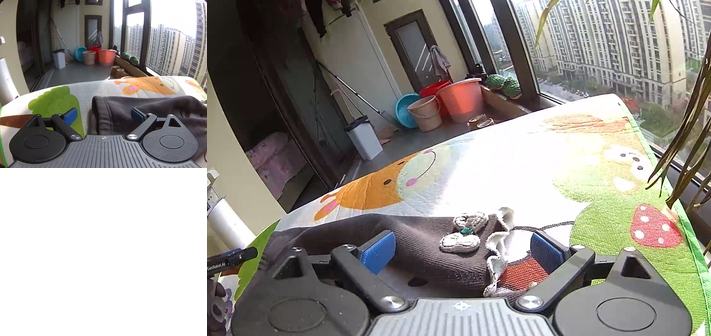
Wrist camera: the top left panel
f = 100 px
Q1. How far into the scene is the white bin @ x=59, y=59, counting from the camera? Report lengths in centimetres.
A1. Approximately 173.8 centimetres.

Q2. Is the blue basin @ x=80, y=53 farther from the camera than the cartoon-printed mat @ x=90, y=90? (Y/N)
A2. Y.

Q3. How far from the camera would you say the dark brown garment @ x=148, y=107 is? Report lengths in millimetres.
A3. Approximately 182 millimetres.

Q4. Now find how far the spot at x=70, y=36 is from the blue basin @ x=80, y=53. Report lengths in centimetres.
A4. Approximately 52.0 centimetres.

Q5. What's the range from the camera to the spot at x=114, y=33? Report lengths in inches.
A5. Approximately 86.4 inches.

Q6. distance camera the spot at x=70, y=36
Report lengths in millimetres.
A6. Approximately 1990 millimetres.

